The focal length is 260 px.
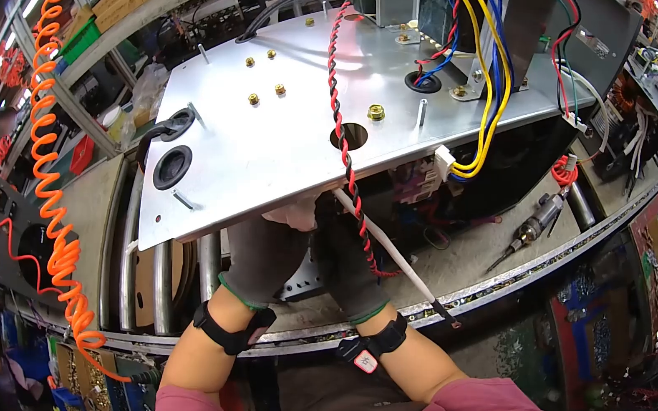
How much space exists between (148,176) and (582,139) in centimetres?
91.9

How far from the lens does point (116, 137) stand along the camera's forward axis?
0.70 metres

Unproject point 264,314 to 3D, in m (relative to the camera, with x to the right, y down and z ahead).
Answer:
(-0.084, 0.140, 0.301)

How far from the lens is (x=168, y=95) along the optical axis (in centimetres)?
24.1

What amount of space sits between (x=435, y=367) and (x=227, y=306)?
27.7 centimetres

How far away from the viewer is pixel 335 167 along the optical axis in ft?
0.50

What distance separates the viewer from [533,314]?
2.797ft

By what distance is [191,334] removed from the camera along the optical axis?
22.7 centimetres

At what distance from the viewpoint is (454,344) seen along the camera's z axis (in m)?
0.91

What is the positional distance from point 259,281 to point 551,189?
59.8 centimetres

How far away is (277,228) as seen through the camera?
9.19 inches

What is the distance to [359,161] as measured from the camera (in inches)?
5.95

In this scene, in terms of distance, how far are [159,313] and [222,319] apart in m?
0.36

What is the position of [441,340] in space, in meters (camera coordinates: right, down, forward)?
(0.474, 0.584, 0.919)

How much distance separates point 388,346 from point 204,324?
0.23 metres

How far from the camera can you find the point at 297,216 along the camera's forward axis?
0.591ft

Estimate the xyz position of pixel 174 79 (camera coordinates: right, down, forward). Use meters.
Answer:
(-0.199, -0.157, 0.253)
